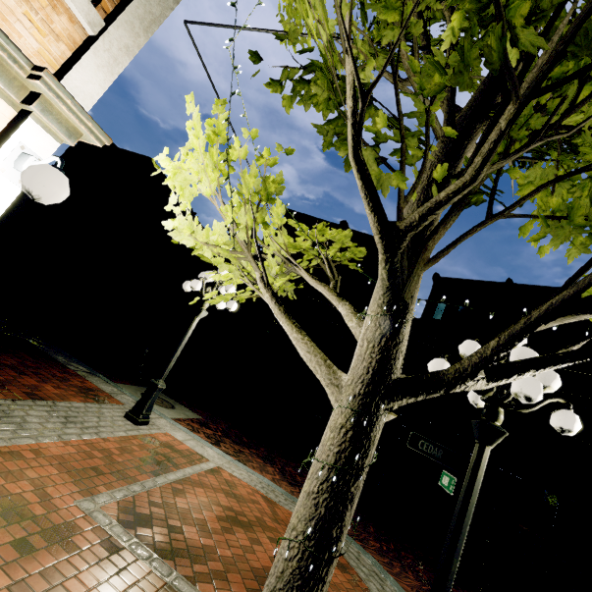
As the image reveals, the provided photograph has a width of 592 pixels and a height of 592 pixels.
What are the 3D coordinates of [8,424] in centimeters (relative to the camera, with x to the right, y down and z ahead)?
(-375, 168, 417)

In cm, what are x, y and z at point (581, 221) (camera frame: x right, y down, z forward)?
(102, -27, 110)

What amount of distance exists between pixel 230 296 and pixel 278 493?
550 cm

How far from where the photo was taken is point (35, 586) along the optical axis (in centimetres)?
236

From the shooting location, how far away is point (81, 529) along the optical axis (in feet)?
10.2

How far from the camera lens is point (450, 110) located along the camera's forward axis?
2.29 m

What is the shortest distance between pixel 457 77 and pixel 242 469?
7.42m

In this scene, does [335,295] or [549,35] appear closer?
[549,35]

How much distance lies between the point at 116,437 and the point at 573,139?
25.3 ft

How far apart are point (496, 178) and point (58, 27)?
372 cm

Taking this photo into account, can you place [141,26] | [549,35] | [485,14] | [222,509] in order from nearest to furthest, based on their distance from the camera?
[549,35] → [485,14] → [141,26] → [222,509]

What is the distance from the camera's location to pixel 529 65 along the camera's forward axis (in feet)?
3.70

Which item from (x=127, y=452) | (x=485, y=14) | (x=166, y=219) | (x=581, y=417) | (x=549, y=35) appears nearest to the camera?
(x=549, y=35)

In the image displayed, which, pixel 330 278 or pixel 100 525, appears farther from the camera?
pixel 100 525

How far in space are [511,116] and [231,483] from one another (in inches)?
259

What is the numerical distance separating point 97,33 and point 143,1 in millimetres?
613

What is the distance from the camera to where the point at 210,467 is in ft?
19.8

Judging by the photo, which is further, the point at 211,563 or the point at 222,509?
the point at 222,509

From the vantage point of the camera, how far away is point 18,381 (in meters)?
5.69

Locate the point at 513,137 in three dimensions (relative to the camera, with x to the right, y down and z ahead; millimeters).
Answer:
(1154, -836, 1640)

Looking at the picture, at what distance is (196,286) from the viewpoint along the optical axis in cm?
651

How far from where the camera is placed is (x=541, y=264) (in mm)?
76624

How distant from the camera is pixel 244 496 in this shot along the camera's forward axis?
5.59 m
